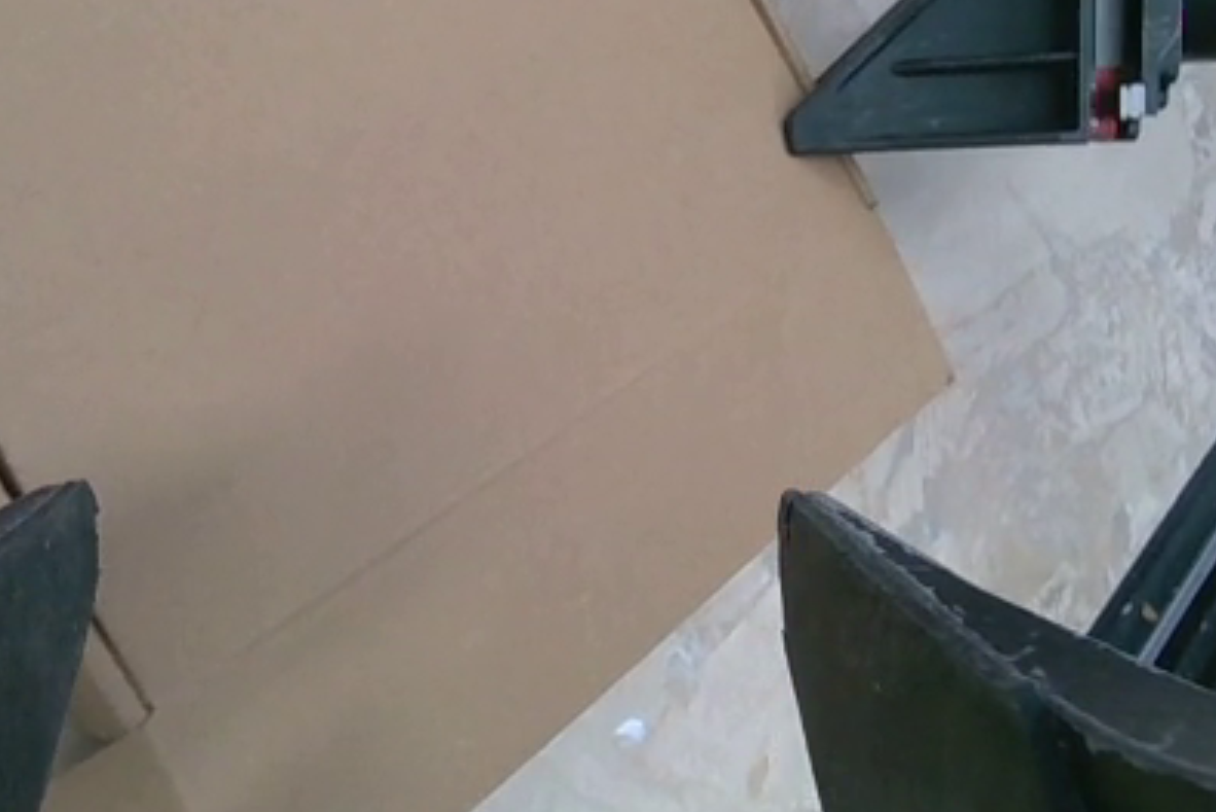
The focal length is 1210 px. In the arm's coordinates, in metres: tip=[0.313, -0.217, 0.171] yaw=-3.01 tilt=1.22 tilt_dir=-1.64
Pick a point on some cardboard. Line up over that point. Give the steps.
Cardboard: pixel (254, 137)
Spot straight below the gripper: (197, 589)
Gap right in the picture ≈ 0.005 m
Gap up in the picture ≈ 0.097 m
Picture right, in the arm's axes = (cos(yaw), sin(yaw)) = (cos(-3.01), sin(-3.01)) = (-0.991, -0.131)
Picture up, in the arm's axes = (-sin(yaw), cos(yaw)) = (0.131, -0.991)
Move = gap right * picture right + gap up * picture up = 0.005 * (-0.991, -0.131) + 0.097 * (0.131, -0.991) = (0.008, -0.097) m
Goal = tip + move = (0.313, -0.217) + (0.008, -0.097) = (0.321, -0.314) m
Length of the move = sqrt(0.008^2 + (-0.097)^2) = 0.097 m
Lined up already (within 0.02 m)? 0.097 >= 0.02, so no
